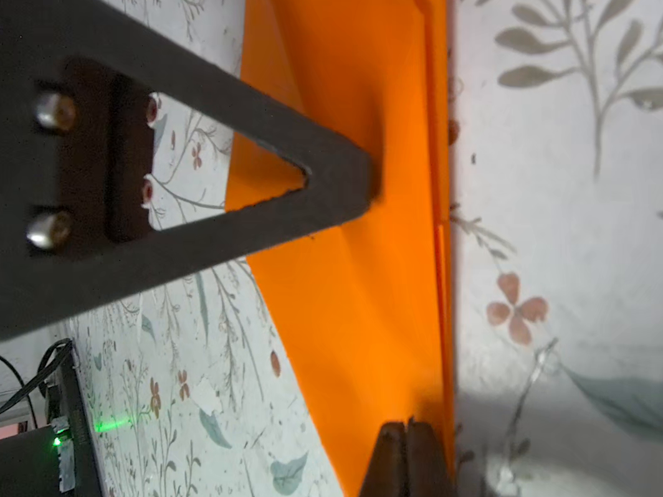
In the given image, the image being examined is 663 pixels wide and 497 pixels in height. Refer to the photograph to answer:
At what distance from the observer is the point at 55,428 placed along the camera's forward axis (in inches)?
15.79

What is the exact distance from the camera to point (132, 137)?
112 mm

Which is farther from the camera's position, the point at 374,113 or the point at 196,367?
the point at 196,367

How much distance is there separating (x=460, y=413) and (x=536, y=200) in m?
0.047

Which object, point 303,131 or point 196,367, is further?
point 196,367

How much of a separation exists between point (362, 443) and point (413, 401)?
25mm

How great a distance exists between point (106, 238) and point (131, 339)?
0.681ft

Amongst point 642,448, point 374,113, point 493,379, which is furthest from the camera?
point 374,113

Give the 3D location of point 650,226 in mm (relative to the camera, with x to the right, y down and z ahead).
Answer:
(51, -3, 58)

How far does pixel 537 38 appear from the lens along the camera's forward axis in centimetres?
7.1

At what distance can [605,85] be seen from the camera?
0.062m

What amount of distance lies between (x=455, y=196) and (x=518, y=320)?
2.8 centimetres

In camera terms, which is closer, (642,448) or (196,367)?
(642,448)

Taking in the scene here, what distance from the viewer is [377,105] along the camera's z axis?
10.3 centimetres

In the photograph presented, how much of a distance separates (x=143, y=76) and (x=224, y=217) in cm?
3.0

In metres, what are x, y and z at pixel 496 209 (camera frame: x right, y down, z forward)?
(0.034, -0.007, 0.081)

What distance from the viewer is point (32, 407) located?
45.5 cm

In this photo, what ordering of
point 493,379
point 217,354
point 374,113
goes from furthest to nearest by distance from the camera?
1. point 217,354
2. point 374,113
3. point 493,379

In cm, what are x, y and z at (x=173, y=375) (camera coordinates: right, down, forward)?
(-7.6, 5.9, 23.6)

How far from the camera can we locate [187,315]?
0.717 feet

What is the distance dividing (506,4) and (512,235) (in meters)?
0.044

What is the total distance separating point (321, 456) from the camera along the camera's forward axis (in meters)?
0.135

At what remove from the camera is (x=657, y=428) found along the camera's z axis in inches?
2.36
